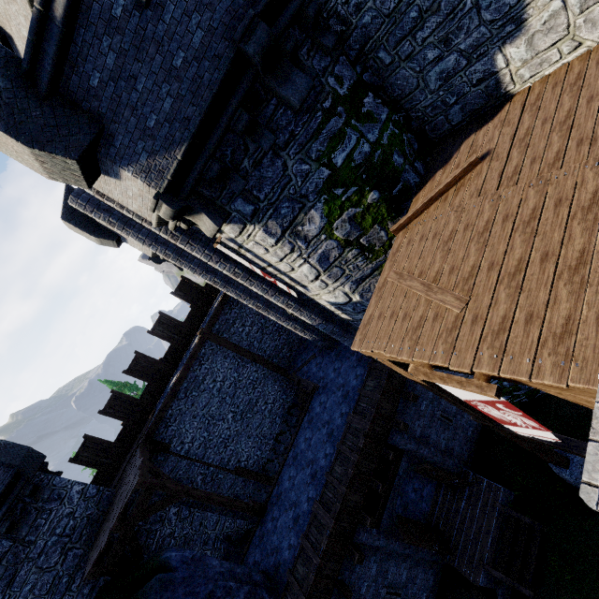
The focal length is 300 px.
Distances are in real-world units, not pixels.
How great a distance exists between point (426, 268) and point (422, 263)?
0.17 meters

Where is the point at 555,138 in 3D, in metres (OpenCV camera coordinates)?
(3.81, -2.39, 4.46)

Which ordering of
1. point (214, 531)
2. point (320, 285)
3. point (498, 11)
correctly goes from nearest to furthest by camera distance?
point (498, 11)
point (320, 285)
point (214, 531)

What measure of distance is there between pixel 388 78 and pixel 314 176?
8.84 ft

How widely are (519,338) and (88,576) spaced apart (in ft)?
43.0

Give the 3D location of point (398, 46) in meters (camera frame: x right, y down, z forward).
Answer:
(1.94, -4.98, 5.89)

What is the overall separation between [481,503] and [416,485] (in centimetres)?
266

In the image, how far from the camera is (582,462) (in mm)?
8750

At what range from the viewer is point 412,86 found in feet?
21.2

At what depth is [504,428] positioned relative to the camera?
6941 mm

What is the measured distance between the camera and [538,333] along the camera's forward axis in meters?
3.31

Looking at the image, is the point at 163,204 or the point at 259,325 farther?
the point at 259,325

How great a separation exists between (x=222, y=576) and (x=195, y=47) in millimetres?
13399

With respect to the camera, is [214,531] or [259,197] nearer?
[259,197]

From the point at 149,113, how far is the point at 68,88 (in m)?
1.28

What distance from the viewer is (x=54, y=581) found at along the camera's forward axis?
948 centimetres

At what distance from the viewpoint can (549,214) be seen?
3.91 meters

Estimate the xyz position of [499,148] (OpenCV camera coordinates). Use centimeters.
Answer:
(357, -270, 535)

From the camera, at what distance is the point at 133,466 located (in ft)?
36.5

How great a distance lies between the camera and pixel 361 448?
9.64 m

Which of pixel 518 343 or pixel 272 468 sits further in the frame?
pixel 272 468

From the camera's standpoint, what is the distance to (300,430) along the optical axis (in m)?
12.6

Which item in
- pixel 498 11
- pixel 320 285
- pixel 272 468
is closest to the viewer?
pixel 498 11
